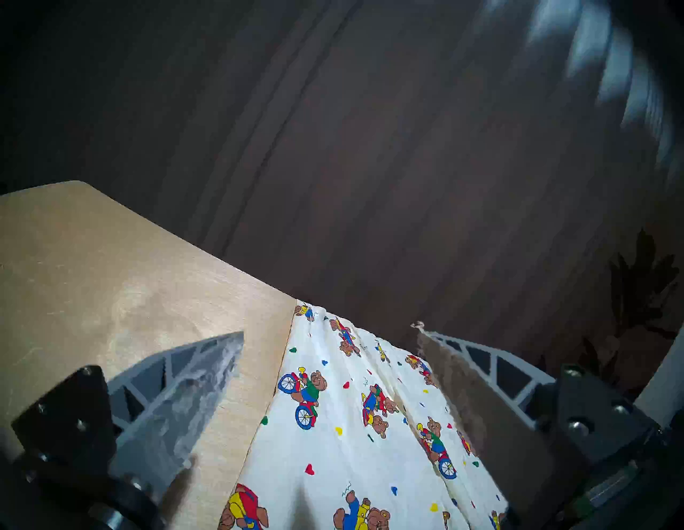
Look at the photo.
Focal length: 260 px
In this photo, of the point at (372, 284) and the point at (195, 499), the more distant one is the point at (372, 284).
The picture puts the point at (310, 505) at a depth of 16.3 centimetres.
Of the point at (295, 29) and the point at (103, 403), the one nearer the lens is the point at (103, 403).
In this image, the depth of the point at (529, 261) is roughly 104.3 centimetres.
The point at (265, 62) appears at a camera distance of 81.6 centimetres.
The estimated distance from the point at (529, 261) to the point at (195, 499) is 130.3 centimetres.
